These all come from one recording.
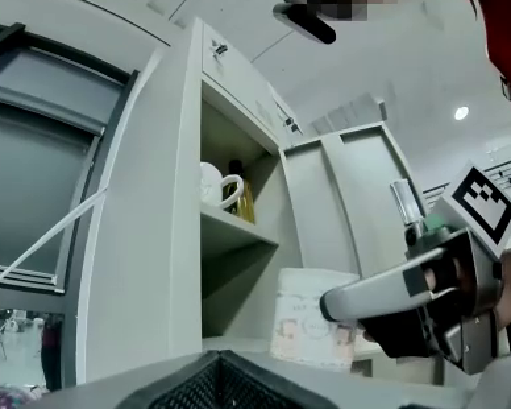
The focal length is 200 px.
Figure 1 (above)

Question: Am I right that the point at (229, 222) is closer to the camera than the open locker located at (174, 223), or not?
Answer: No

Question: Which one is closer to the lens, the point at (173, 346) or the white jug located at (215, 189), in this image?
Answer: Should be the point at (173, 346).

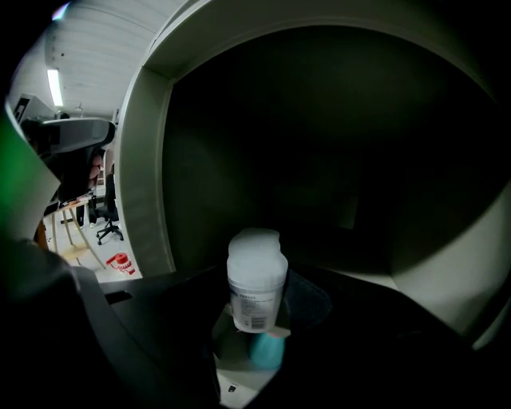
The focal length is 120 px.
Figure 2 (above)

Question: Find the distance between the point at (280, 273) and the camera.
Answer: Looks like 0.077 metres.

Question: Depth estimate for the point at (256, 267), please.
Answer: It's roughly 0.077 metres from the lens.

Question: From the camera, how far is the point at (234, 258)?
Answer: Somewhere near 0.083 metres.

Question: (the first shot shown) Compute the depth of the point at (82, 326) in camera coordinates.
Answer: 0.391 metres from the camera.

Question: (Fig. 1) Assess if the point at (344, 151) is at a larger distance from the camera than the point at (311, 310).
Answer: Yes

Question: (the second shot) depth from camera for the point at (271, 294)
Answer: 0.075 metres.

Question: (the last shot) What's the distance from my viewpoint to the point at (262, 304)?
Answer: Approximately 0.076 metres.

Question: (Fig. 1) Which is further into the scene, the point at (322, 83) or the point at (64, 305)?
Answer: the point at (322, 83)

